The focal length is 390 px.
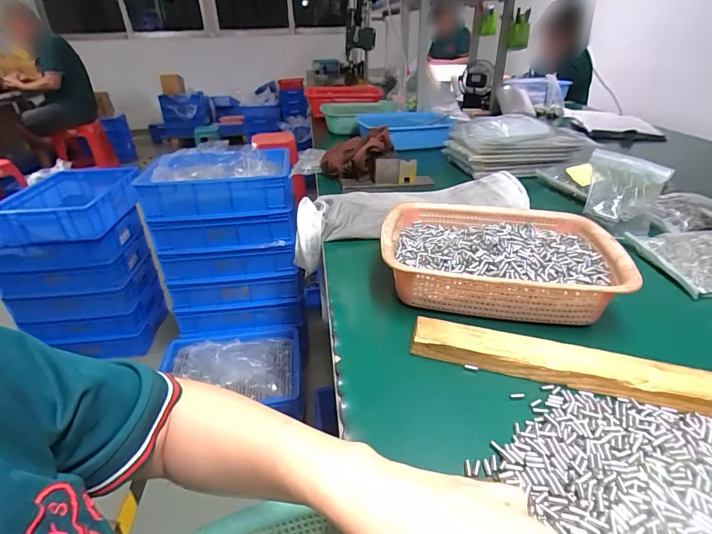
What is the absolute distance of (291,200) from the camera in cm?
103.2

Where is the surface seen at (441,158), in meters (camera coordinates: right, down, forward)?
(0.242, -0.310, 1.115)

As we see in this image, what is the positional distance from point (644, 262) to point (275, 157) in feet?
3.00

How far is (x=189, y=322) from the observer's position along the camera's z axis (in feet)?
3.86

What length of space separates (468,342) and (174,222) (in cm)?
85.8

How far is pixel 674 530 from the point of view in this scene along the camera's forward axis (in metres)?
0.25

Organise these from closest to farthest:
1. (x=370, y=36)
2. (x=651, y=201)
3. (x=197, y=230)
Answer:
(x=651, y=201), (x=197, y=230), (x=370, y=36)

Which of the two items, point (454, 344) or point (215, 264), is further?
point (215, 264)

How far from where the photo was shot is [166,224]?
1.00m

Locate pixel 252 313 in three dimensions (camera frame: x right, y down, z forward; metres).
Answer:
(-0.318, 0.142, 1.206)

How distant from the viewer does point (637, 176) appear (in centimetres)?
62.3

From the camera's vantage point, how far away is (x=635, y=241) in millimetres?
606

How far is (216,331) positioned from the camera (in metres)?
1.18

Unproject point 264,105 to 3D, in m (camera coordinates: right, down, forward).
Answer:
(-0.629, -1.102, 2.682)

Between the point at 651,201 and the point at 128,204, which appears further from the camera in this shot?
the point at 128,204

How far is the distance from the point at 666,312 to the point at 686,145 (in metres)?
0.79

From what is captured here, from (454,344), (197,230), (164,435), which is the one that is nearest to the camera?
(164,435)

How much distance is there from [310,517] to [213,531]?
0.273 feet

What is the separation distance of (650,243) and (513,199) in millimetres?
212

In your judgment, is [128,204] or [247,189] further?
[128,204]

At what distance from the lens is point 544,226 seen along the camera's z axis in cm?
57.0

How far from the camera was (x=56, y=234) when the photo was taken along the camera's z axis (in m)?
1.07

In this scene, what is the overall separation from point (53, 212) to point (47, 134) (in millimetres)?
1646
